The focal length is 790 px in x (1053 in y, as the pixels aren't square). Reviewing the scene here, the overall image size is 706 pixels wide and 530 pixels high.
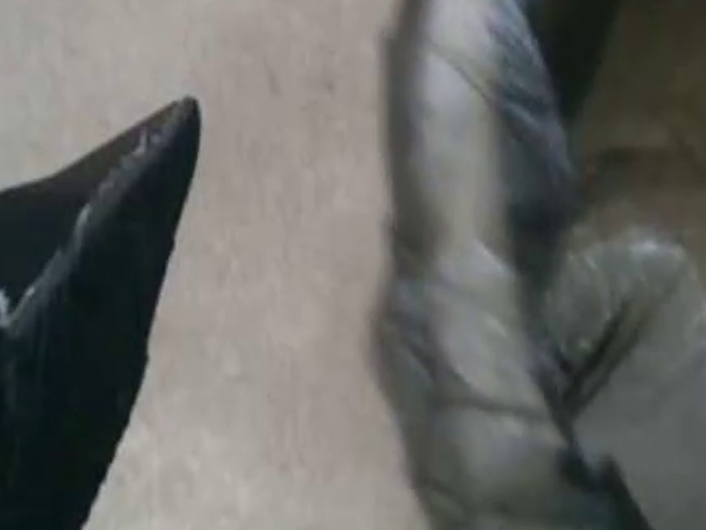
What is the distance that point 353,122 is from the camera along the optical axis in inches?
14.47

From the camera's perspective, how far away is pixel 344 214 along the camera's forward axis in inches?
13.98

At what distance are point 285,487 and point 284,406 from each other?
2.4cm

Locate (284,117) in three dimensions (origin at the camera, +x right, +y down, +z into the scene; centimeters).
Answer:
(-3.0, -5.1, 36.7)

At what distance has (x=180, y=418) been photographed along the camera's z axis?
0.330 meters

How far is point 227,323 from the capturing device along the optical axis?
340mm

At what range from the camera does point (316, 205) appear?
355 mm

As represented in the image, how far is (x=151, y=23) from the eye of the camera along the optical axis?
378 millimetres

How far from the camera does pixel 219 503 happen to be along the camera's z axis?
322mm

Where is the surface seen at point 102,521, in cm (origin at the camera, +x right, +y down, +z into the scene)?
(-9.3, 7.1, 32.1)

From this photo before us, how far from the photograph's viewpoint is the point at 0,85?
366mm

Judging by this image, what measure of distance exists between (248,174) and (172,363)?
69 millimetres

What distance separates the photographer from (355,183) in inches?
14.15

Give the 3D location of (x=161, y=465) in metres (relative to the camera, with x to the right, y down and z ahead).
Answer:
(-0.073, 0.057, 0.325)
